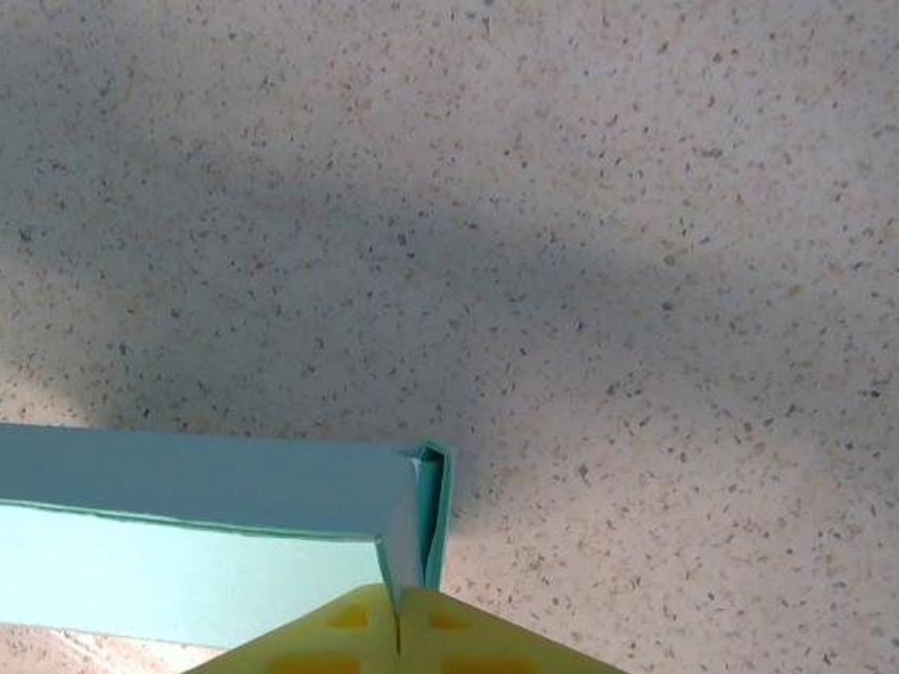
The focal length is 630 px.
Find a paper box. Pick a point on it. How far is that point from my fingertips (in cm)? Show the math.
Where the fingertips would meet: pixel (400, 620), depth ≈ 9.3 cm
Paper box: pixel (203, 540), depth ≈ 9.9 cm
Ahead = object depth - fingertip depth = 9.9 - 9.3 = 0.6 cm
Right of the fingertips ≈ -3.1 cm
Down from the fingertips ≈ -1.0 cm
Total distance = √(ahead² + right² + down²) = √(0.6² + (-3.1)² + (-1.0)²) = 3.3 cm
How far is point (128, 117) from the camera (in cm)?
27.2
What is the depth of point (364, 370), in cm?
24.2
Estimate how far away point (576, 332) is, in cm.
23.2
